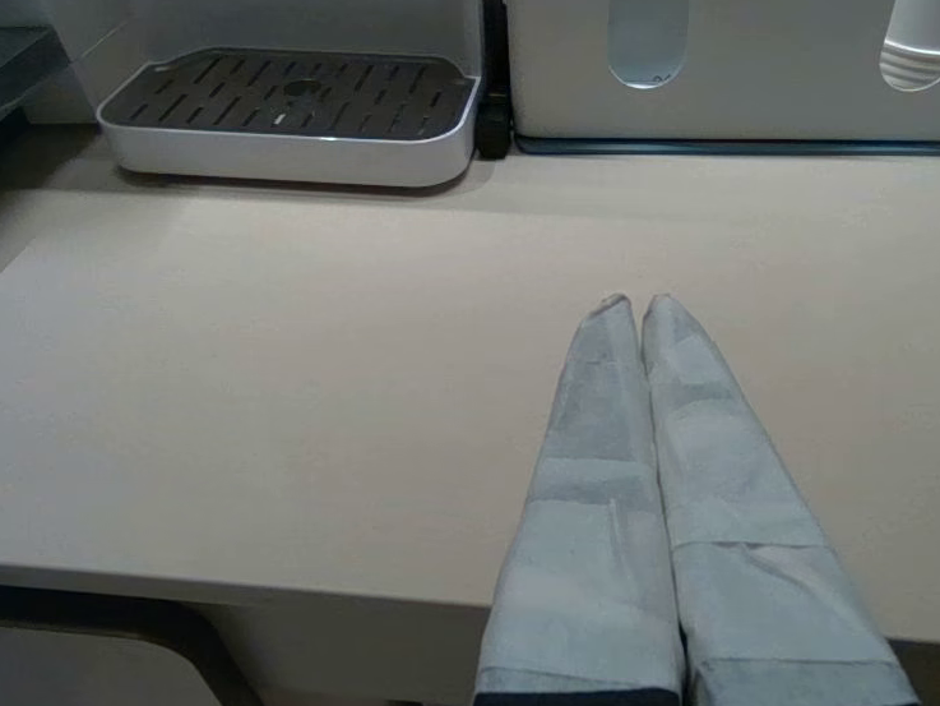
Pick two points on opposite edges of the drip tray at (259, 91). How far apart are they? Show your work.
Real size ~ 18.4 cm
Opposite edges: (124, 86), (464, 101)
Size in the image = sqrt((464 - 124)**2 + (101 - 86)**2) = 340 px
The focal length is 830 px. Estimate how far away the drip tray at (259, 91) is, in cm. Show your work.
Distance from the camera = focal length * real size / size in the image = 830 * 18.4 / 340 = 44.9 cm
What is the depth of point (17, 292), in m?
0.367
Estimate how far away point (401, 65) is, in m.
0.467
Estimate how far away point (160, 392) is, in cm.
32.4
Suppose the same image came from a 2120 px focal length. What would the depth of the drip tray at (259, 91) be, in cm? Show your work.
Distance from the camera = focal length * real size / size in the image = 2120 * 18.4 / 340 = 114.7 cm
